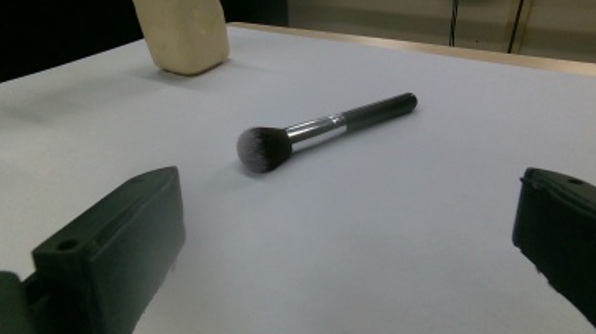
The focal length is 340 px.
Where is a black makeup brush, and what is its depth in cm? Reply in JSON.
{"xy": [322, 131], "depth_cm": 27.4}
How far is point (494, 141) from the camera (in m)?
0.267
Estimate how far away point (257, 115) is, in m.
0.330
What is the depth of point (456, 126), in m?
0.286
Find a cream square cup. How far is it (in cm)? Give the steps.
Location: (180, 19)
Endpoints: (142, 30), (222, 14)
Span in the image = √((222 - 142)² + (30 - 14)²) = 82 px
Physical span ≈ 9.7 cm
Depth = focal length · physical span / span in the image = 340 · 9.7 / 82 = 40.2 cm
